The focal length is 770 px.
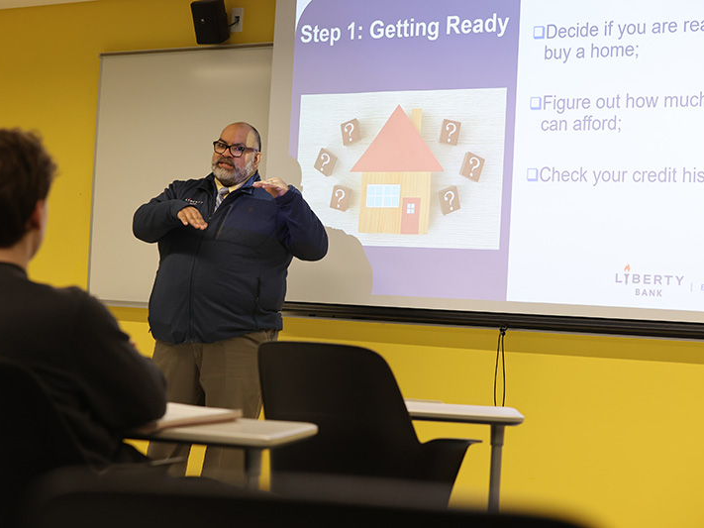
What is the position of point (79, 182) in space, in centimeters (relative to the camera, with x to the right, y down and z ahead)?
(-158, -47, 445)

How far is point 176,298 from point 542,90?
1.82m

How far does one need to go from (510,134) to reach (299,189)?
3.36 ft

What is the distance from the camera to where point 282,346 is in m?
2.05

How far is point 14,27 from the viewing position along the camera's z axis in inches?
184

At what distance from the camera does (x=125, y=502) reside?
2.11 ft

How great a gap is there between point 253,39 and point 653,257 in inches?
90.5

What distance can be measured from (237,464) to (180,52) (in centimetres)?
229

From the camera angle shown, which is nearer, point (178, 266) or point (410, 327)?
point (178, 266)

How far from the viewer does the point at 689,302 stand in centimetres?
320

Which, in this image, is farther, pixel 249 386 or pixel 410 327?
pixel 410 327

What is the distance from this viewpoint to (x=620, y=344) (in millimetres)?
3427

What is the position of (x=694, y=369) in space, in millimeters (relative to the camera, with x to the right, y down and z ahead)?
(1473, 451, 3352)

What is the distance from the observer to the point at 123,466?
1.28m

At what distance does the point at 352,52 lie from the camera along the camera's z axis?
3.71 metres

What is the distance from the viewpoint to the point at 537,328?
3404 mm

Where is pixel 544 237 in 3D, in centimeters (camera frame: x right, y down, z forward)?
(84, -12, 338)

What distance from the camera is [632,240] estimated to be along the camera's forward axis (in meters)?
3.28

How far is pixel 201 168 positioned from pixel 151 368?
288cm

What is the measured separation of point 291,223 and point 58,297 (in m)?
1.91
